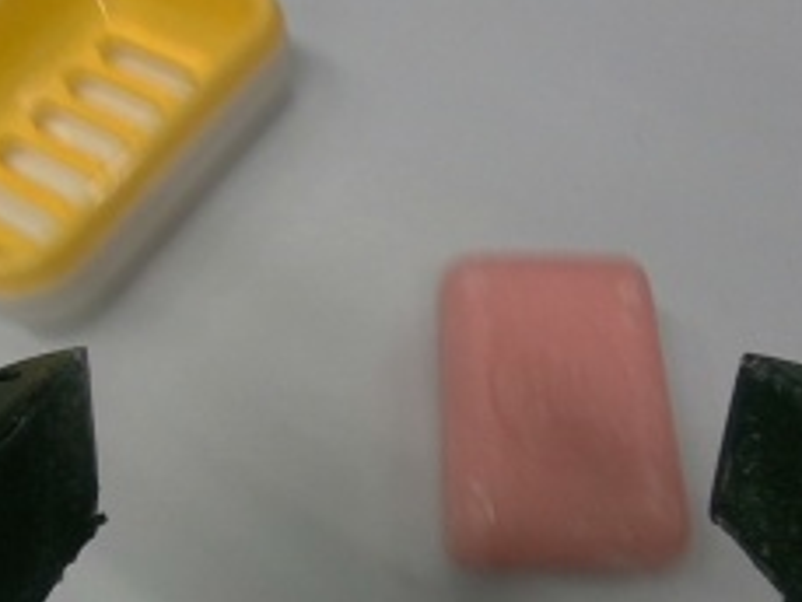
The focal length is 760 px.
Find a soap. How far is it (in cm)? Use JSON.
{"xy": [562, 407], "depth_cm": 17.5}
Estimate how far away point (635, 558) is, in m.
0.166
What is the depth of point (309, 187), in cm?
24.4
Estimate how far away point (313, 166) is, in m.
0.248
